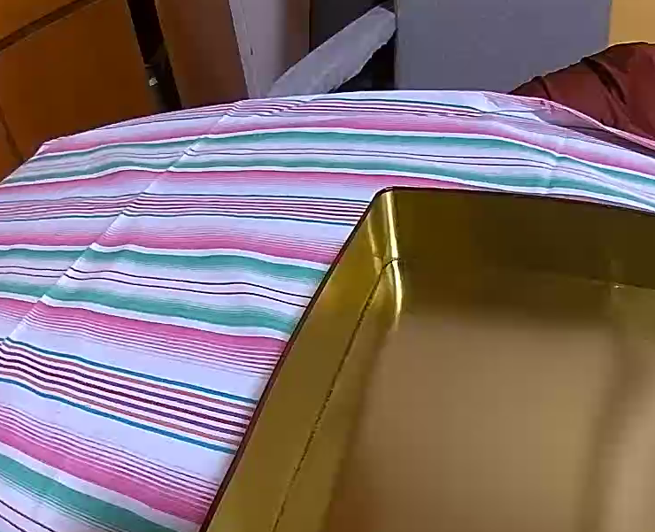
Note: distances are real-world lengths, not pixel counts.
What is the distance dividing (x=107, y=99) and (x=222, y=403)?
0.871 metres

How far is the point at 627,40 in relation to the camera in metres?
0.780

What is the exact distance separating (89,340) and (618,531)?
1.024 feet

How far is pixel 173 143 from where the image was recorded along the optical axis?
0.541 m

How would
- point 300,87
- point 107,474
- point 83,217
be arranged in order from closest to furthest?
point 107,474, point 83,217, point 300,87

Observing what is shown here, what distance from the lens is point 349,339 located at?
26.9cm

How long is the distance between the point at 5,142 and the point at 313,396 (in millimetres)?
754

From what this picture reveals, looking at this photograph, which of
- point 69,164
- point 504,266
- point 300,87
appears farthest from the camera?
point 300,87

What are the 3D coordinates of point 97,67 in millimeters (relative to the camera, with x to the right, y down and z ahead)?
(-422, -393, 909)

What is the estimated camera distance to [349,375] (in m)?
0.260

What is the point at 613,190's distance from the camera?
0.353m

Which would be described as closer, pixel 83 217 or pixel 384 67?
pixel 83 217

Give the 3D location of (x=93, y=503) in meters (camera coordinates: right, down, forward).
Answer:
(-0.117, 0.106, 0.228)

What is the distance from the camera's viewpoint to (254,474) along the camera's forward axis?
0.182m

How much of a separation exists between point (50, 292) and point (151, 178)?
0.151 m

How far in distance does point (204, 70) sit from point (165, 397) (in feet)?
3.697

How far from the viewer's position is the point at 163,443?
250 millimetres

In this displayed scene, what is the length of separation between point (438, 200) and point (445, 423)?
124mm

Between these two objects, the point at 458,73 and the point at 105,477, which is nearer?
the point at 105,477

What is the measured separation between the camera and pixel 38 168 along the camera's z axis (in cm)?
60.2

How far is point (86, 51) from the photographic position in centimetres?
87.2

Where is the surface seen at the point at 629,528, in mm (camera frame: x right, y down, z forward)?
(122, 99, 174)
